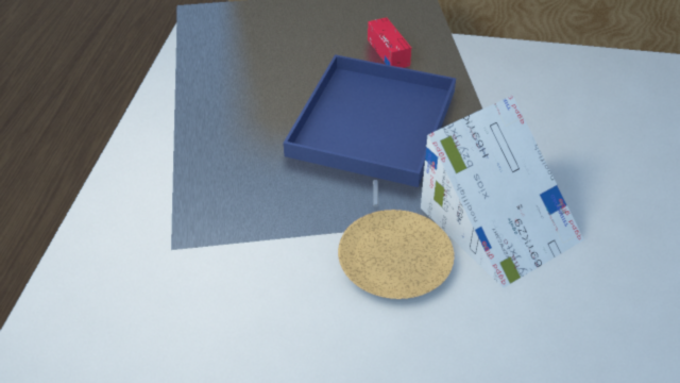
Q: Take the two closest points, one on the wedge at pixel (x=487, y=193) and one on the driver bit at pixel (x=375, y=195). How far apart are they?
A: Approximately 0.053 m
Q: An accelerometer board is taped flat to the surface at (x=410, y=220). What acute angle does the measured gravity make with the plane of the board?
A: Approximately 67 degrees
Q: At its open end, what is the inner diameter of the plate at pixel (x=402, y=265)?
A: Approximately 0.133 m
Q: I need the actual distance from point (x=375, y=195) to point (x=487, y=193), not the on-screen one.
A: Approximately 0.152 m
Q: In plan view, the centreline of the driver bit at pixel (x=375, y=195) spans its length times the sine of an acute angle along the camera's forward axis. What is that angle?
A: Approximately 89 degrees
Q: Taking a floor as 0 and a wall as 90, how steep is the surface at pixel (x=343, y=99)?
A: Approximately 0 degrees
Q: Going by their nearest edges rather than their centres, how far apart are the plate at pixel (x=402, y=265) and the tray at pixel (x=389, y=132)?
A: Approximately 0.055 m
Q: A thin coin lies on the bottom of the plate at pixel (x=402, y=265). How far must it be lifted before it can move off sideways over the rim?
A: Approximately 0.007 m
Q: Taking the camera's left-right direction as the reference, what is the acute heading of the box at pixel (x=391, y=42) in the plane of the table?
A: Approximately 68 degrees
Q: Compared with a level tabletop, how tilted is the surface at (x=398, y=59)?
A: Approximately 90 degrees
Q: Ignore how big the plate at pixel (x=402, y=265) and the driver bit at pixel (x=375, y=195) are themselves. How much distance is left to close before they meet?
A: Approximately 0.017 m
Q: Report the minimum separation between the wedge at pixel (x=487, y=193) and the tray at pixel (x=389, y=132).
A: Approximately 0.031 m
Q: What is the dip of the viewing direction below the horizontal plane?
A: Approximately 45 degrees
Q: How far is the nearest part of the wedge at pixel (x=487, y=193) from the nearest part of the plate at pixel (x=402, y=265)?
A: Approximately 0.006 m
